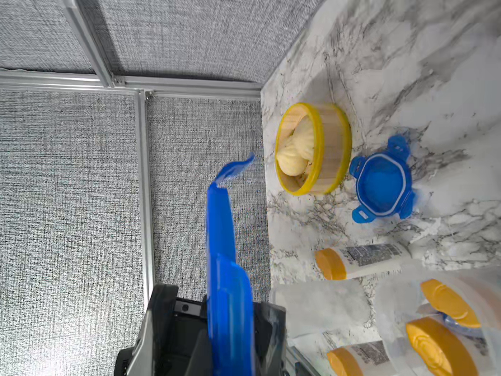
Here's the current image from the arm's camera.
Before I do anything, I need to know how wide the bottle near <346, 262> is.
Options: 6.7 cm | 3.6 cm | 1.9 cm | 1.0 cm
3.6 cm

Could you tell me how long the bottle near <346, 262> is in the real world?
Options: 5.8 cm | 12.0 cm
12.0 cm

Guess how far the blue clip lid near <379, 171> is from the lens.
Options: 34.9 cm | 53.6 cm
34.9 cm

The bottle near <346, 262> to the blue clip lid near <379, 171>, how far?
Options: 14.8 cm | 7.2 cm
14.8 cm

